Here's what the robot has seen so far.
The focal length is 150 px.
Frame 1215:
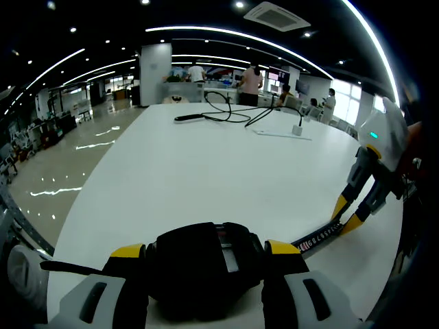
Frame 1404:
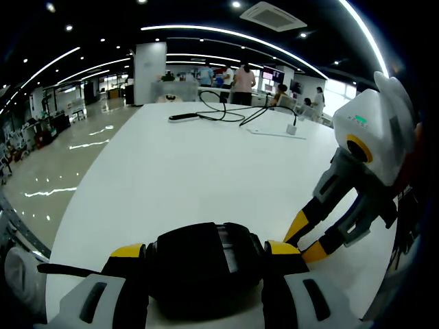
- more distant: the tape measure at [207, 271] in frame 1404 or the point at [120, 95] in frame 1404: The point at [120, 95] in frame 1404.
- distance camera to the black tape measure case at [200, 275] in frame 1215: 0.06 m.
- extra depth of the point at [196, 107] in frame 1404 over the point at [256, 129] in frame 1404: 0.22 m.
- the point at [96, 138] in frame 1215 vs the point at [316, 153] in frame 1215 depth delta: 1.68 m.
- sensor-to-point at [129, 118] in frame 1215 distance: 2.98 m.
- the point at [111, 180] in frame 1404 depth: 0.22 m.
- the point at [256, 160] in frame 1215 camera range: 0.31 m.
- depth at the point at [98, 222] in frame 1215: 0.15 m.
